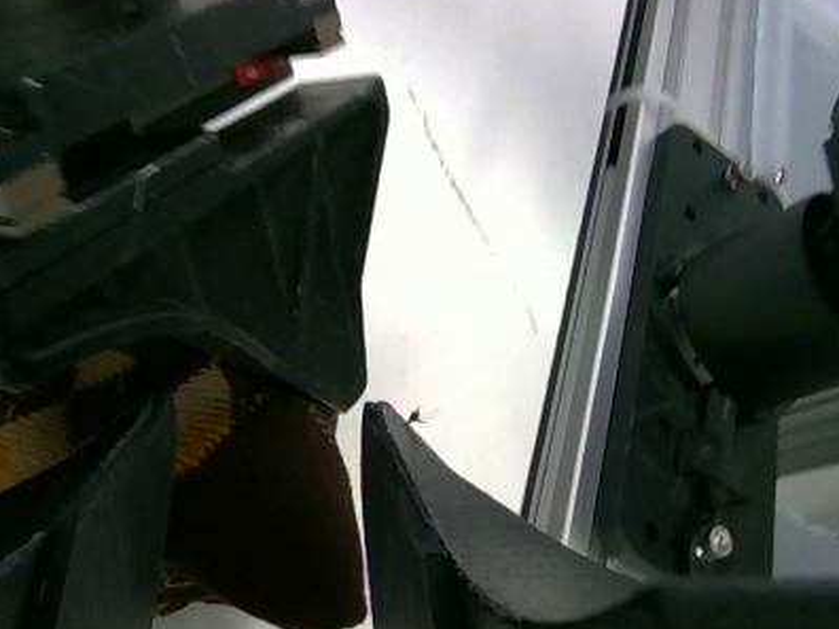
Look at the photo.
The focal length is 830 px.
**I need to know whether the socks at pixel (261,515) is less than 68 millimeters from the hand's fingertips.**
yes

